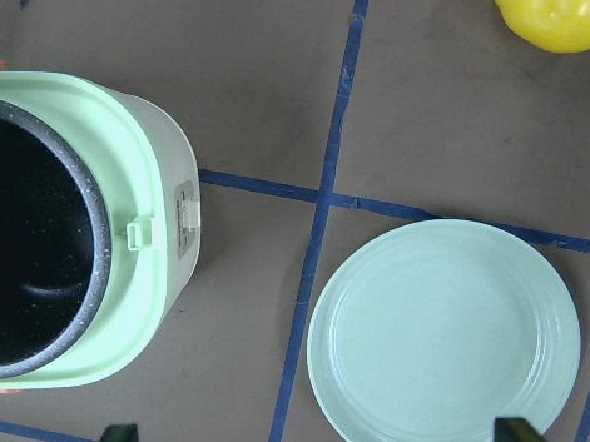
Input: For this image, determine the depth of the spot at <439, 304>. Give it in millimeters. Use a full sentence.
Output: The distance between the camera and the spot at <439, 304> comes out to 448 millimeters.
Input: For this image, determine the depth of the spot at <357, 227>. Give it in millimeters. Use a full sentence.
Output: The distance between the camera and the spot at <357, 227> comes out to 448 millimeters.
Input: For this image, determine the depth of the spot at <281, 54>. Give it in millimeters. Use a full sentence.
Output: The distance between the camera and the spot at <281, 54> comes out to 429 millimeters.
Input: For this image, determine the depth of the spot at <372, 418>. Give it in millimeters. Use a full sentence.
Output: The distance between the camera and the spot at <372, 418> comes out to 462 millimeters.
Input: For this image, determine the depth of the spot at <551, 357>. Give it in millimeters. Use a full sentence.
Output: The distance between the camera and the spot at <551, 357> comes out to 448 millimeters.
